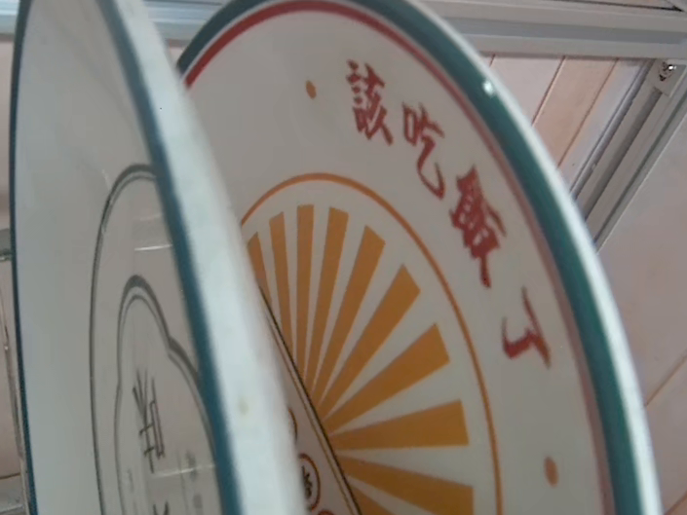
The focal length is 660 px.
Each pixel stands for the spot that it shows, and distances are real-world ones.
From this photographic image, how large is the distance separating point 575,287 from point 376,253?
0.172ft

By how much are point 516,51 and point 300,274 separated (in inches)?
13.80

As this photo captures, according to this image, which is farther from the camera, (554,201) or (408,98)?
(408,98)

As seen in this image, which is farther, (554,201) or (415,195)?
(415,195)

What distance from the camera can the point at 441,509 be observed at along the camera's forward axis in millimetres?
113

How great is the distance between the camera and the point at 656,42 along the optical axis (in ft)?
1.68

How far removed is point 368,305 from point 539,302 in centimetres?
4.9

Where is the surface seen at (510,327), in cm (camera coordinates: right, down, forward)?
(2.3, 1.0, 9.5)

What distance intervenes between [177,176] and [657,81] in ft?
1.89

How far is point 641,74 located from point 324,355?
520 millimetres

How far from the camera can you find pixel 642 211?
61.7 centimetres

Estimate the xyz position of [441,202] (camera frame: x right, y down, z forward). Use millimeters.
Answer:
(15, -8, 107)

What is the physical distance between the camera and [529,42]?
1.486ft

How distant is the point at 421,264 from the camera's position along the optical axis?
0.12 metres

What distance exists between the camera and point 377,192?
125mm

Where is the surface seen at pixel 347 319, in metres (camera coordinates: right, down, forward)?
(0.000, 0.013, 0.139)

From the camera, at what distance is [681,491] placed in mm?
609

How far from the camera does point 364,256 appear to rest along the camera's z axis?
131mm

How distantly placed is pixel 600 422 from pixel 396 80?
0.06m

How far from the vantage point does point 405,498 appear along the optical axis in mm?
123
